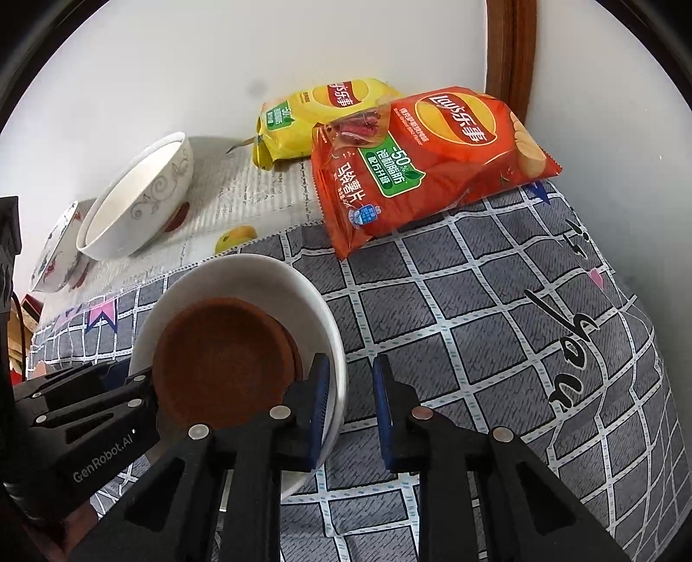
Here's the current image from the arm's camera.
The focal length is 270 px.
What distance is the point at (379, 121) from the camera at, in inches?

6.2in

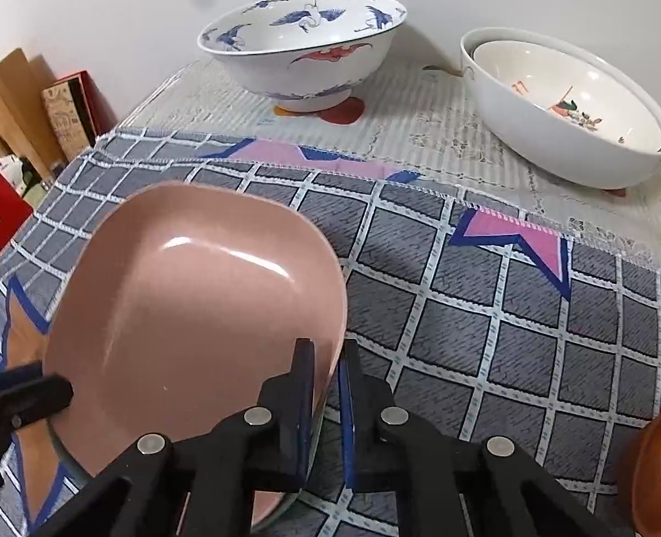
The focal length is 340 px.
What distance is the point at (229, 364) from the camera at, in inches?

5.6in

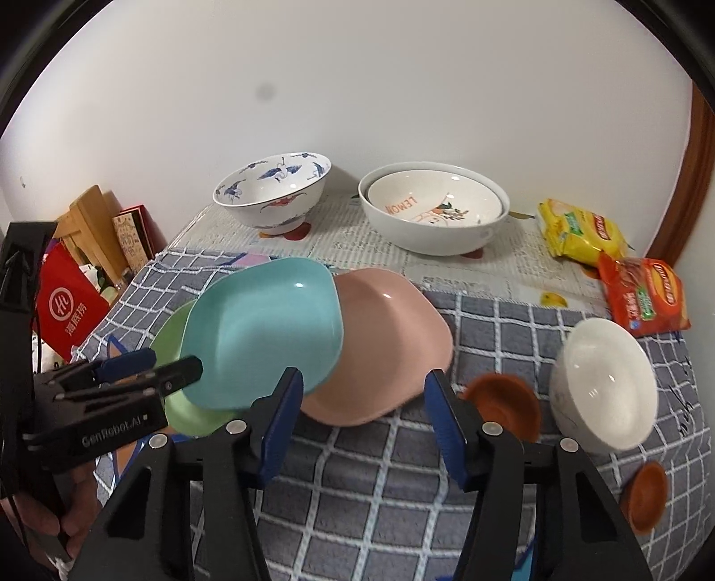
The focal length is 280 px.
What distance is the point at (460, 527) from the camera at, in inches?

5.5in

